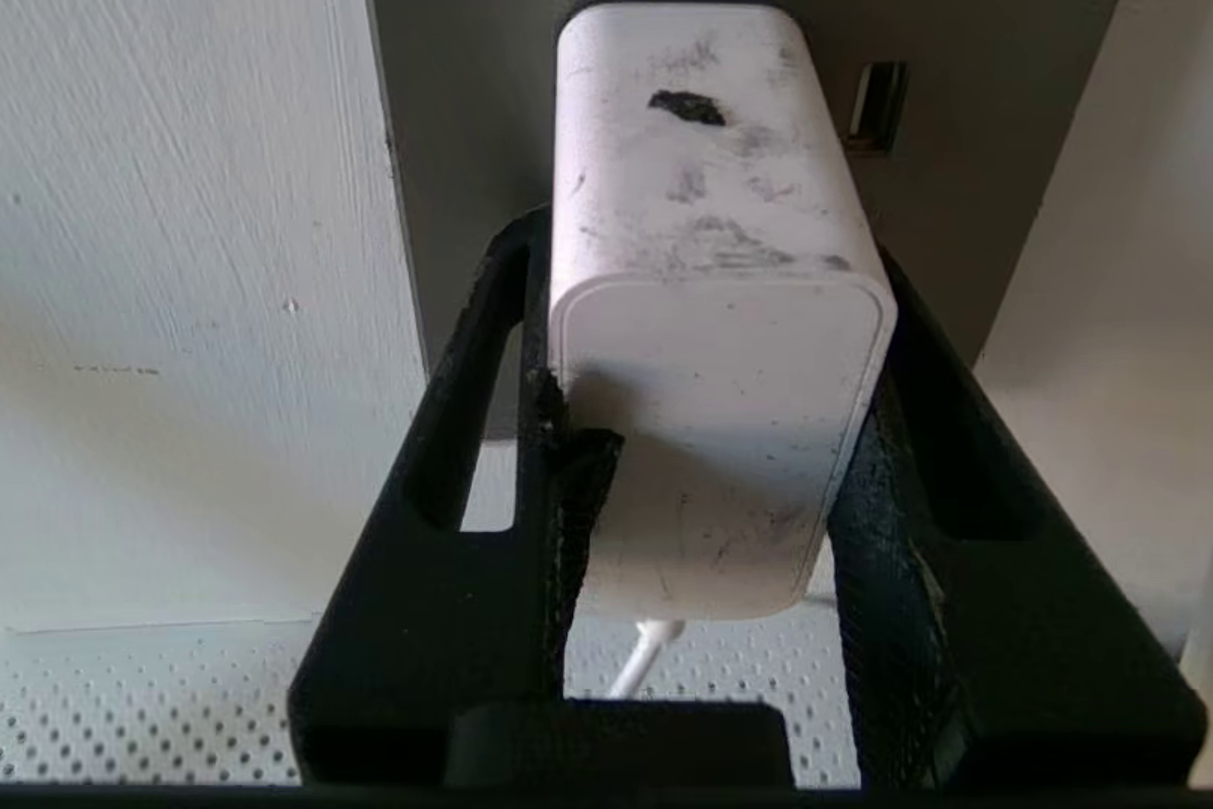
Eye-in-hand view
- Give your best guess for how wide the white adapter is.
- around 3.0 centimetres
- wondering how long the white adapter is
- around 7.2 centimetres
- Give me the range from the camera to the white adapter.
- around 8.5 centimetres
